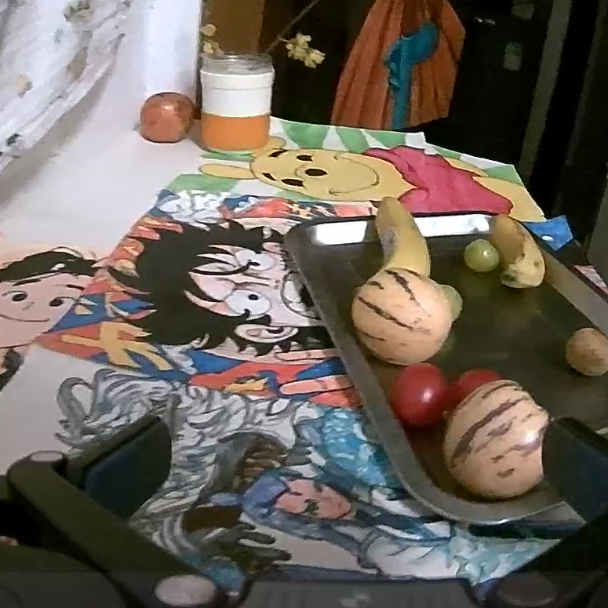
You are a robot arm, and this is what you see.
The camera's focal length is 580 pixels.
Suppose the reddish fruit at (418,397) and the Pooh drawing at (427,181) were shifted, keeping their distances from the camera, so it looked straight through both. Which would be in front, the reddish fruit at (418,397) or the Pooh drawing?
The reddish fruit

Want the reddish fruit at (418,397) farther from the image centre? Push it from which side, left or right?
Left

A tally swapped the sizes of the two items. Which item, the reddish fruit at (418,397) or the striped pepino melon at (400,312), did it record as the small one?
The striped pepino melon

If a label said the reddish fruit at (418,397) is longer than the striped pepino melon, would the label be inaccurate?
Yes

If the reddish fruit at (418,397) and the Pooh drawing were towed in a line straight toward the camera, would the reddish fruit at (418,397) be in front?
Yes

